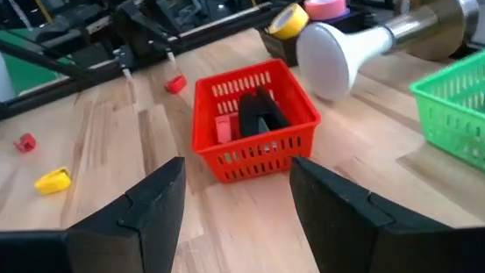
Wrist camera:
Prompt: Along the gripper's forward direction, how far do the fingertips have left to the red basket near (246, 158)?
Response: ~5.4 in.

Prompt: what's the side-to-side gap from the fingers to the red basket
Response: Right by 0.7 in.

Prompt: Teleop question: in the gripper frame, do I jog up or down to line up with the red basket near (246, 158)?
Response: Down.

